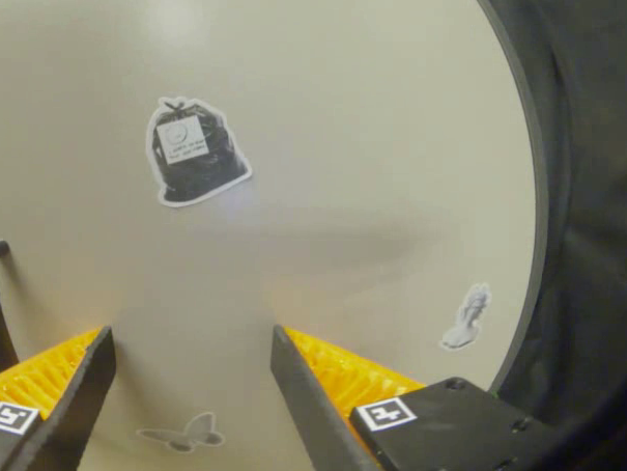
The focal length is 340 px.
Say whether the surface at x=283, y=285 is located less than 30 centimeters from the camera that shot this.
yep
Say whether the surface at x=450, y=294 is located less than 8 centimeters from the camera that shot this.
nope
Say whether the surface at x=134, y=134 is located less than 23 centimeters from the camera that shot this.
yep
Say whether the surface at x=1, y=236 is located less than 20 centimeters from the camera that shot this.
yep
Say whether the surface at x=59, y=110 is located less than 7 centimeters from the camera that shot this.
nope
Say whether the surface at x=378, y=171 is located less than 20 centimeters from the camera that shot this.
yep
